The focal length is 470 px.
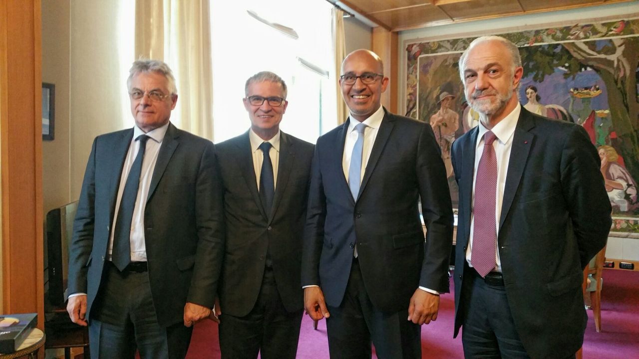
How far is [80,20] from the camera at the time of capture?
9.99ft

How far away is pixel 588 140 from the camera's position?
1.67 metres

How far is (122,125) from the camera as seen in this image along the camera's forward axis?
3.29 meters

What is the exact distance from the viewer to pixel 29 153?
218cm

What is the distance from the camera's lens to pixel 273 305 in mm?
1985

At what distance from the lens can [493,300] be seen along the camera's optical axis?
170 centimetres

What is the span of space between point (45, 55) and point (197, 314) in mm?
1991

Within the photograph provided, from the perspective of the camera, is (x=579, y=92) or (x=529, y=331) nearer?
(x=529, y=331)

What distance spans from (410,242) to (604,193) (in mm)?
695

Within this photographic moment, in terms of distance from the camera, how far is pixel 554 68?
6.12 m

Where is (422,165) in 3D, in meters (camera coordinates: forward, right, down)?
(1.83, 0.40, -0.05)

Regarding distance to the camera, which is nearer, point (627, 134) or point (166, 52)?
point (166, 52)

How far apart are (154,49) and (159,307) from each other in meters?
2.22

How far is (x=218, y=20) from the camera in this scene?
4.32 metres

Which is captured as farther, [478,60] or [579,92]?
[579,92]

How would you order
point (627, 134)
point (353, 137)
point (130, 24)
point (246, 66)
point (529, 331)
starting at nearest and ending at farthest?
1. point (529, 331)
2. point (353, 137)
3. point (130, 24)
4. point (246, 66)
5. point (627, 134)

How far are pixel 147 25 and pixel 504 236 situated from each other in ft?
9.23

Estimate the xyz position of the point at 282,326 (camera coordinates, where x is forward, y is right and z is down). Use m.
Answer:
(2.01, -0.16, 0.63)

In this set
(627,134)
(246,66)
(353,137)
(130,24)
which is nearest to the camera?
(353,137)

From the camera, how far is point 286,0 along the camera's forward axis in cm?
507

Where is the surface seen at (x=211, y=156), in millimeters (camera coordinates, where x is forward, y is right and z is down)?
(1962, -446, -96)

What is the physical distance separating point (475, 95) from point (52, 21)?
2522 mm

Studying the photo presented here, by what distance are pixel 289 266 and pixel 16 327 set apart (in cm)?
112
